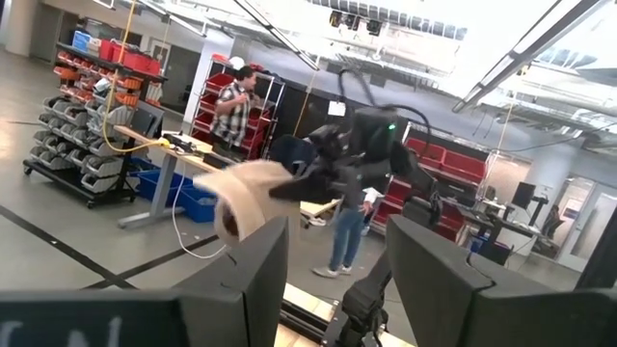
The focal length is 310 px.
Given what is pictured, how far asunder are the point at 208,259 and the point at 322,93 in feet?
10.95

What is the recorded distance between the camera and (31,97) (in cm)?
460.9

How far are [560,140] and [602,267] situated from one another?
15.880ft

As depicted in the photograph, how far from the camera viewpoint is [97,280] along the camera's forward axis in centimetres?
196.5

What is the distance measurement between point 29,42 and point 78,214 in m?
4.06

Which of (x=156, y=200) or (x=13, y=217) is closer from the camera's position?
(x=13, y=217)

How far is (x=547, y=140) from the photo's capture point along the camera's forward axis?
4.37 metres

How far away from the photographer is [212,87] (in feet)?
15.52

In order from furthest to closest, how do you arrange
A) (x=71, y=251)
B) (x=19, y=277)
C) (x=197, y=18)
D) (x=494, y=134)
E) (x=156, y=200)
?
(x=197, y=18) → (x=494, y=134) → (x=156, y=200) → (x=71, y=251) → (x=19, y=277)

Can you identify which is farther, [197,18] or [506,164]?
[197,18]

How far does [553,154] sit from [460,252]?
5.44 meters

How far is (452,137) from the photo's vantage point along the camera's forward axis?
183.85 inches

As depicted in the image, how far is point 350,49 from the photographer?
15.688 feet

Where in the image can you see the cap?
(245, 197)

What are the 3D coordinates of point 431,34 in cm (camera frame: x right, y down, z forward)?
(149.2, -176.1, 384.0)

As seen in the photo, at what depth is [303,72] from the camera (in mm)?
5149

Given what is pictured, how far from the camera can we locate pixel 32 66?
4.81 meters

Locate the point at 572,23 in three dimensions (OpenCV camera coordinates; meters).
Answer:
(1.807, -1.057, 2.137)
